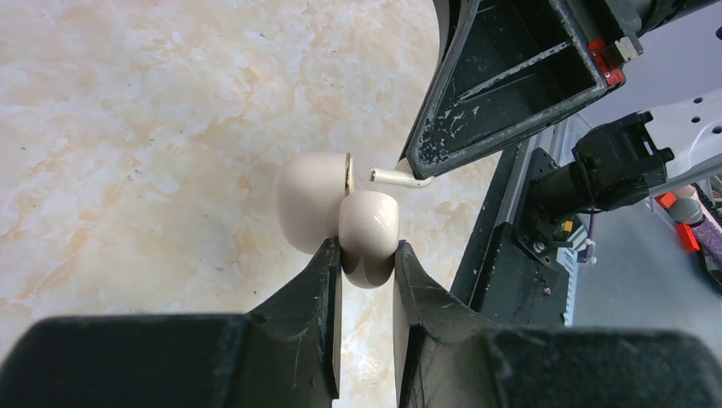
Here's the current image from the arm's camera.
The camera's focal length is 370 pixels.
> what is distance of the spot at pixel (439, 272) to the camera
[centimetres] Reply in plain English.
The spot at pixel (439, 272) sits about 36.3 cm away.
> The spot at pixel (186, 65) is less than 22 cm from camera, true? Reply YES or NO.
NO
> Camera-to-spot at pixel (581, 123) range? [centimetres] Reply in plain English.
69.6 cm from the camera.
